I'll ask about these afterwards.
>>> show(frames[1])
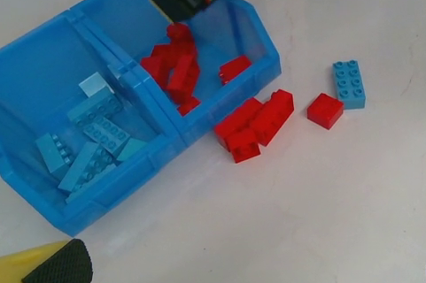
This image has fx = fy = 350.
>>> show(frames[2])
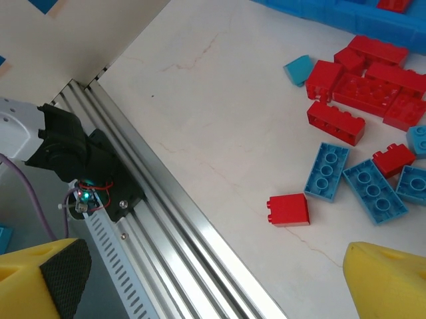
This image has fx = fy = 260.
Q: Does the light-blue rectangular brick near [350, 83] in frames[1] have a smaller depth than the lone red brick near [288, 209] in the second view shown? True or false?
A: False.
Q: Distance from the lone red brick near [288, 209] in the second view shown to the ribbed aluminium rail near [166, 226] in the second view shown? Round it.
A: 19 centimeters.
